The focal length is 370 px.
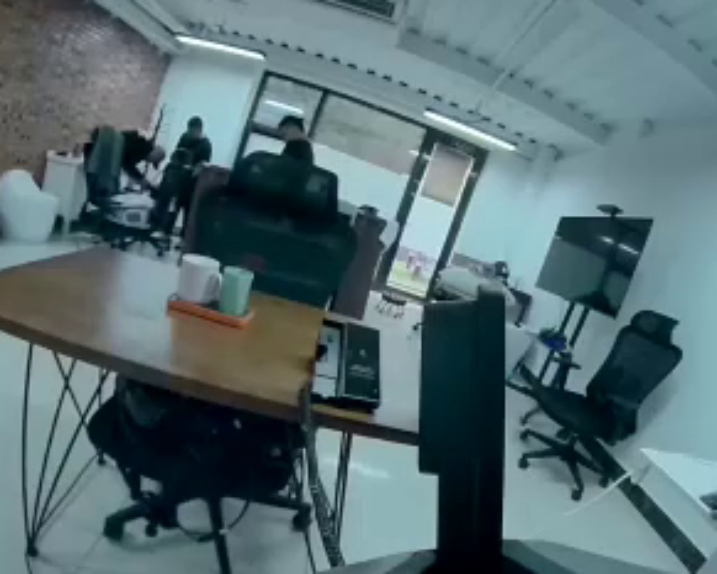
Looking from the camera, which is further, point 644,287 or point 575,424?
point 644,287

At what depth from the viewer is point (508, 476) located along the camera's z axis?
63.79 inches

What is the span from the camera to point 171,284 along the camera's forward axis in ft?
3.022

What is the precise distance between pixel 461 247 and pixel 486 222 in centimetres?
44.5

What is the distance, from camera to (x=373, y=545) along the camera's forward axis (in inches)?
42.15

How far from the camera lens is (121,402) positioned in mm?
755

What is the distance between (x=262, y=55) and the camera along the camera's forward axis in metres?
4.349

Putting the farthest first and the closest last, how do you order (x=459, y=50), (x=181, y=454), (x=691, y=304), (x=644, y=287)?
(x=459, y=50) → (x=644, y=287) → (x=691, y=304) → (x=181, y=454)

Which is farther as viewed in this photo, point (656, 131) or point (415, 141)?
point (415, 141)

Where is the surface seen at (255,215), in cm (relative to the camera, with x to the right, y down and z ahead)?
(-30.9, -21.4, 113.7)

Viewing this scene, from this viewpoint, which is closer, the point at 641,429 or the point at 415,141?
the point at 641,429

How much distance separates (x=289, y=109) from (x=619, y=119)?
3842 millimetres

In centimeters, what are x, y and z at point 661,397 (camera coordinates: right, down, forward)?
(176.1, 61.8, 165.3)

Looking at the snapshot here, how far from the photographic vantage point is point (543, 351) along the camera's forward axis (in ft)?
10.118

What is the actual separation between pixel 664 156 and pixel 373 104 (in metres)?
3.445

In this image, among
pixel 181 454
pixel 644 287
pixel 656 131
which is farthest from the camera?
pixel 656 131

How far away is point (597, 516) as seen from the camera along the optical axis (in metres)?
1.384

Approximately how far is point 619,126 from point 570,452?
312.6 cm

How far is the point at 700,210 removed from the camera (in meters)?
1.766

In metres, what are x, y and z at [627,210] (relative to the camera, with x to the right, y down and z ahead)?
(2.128, -0.703, 2.532)

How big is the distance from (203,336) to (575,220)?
111.71 inches

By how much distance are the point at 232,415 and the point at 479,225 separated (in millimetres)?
4270

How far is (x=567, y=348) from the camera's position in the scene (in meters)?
2.313
